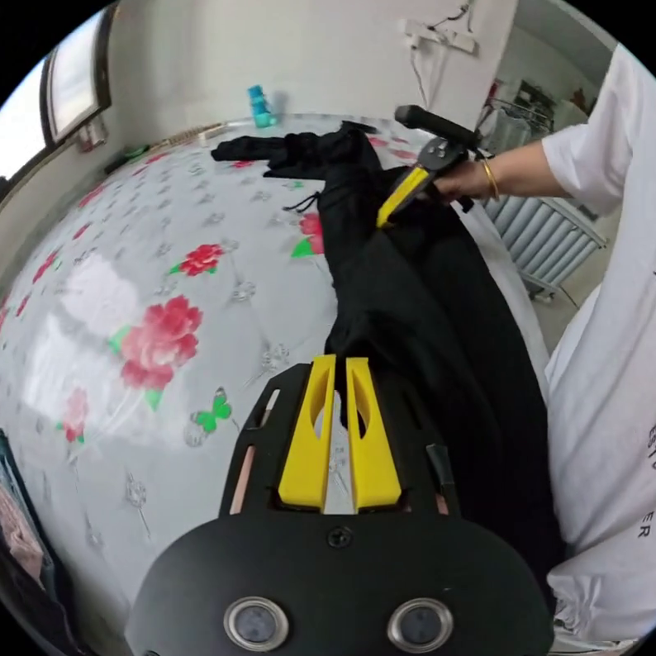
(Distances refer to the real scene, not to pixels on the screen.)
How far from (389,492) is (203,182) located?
73.2 cm

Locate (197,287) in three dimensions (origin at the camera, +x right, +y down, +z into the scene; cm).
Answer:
(-18.8, -6.3, 31.0)

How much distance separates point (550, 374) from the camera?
236 millimetres

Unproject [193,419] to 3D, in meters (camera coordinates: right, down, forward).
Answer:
(-0.144, 0.091, 0.211)

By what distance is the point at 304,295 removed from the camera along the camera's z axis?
0.980 ft

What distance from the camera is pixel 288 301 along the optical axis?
292 millimetres

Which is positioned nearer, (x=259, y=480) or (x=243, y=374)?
(x=259, y=480)

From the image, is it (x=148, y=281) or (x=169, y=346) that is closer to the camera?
(x=169, y=346)

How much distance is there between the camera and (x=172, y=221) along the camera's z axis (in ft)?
1.359

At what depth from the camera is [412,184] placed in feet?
0.843

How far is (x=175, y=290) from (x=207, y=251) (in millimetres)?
87

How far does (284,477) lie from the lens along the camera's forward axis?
61 millimetres

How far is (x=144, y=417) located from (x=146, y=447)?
0.035 m

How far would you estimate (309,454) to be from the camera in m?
0.069

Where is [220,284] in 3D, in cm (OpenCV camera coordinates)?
(-15.2, -6.4, 31.1)

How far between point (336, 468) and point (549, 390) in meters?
0.308

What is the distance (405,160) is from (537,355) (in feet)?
2.276

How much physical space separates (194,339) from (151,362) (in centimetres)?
6.6

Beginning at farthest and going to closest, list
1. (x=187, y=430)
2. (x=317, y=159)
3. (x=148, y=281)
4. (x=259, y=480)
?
(x=317, y=159) > (x=148, y=281) > (x=187, y=430) > (x=259, y=480)

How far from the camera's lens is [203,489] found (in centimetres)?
17.3

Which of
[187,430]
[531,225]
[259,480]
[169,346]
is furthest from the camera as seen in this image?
[531,225]

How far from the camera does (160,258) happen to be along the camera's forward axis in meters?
0.350

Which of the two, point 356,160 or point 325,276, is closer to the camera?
point 325,276
